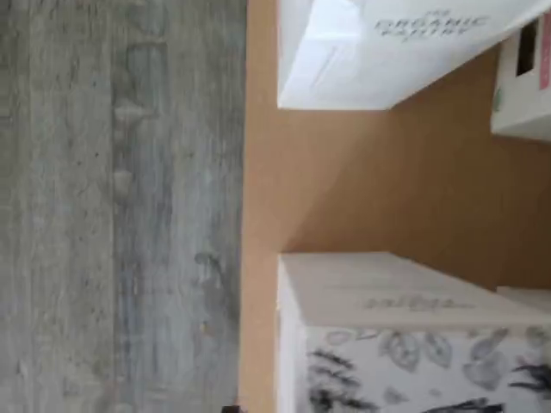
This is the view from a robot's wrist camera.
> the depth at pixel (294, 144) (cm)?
30.3 centimetres
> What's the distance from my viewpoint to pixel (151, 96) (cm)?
36.5 centimetres
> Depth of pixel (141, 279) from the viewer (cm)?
37.1 centimetres
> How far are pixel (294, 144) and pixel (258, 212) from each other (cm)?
4.5 centimetres
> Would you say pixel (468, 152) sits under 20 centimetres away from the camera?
No
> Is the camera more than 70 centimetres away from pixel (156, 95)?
No
